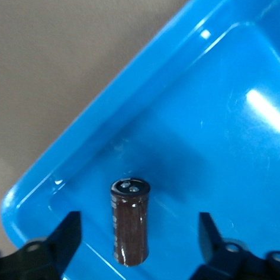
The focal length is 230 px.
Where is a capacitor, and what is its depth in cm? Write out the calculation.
Position in the image: (130, 222)
Edges: (130, 178), (130, 266)
Apparent size = 266 − 178 = 88 px
Actual size ≈ 6.6 cm
Distance from the camera = focal length × actual size / apparent size = 230 × 6.6 / 88 = 17.2 cm
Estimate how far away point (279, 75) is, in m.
0.147
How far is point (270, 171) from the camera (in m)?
0.166
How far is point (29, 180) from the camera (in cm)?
16.0
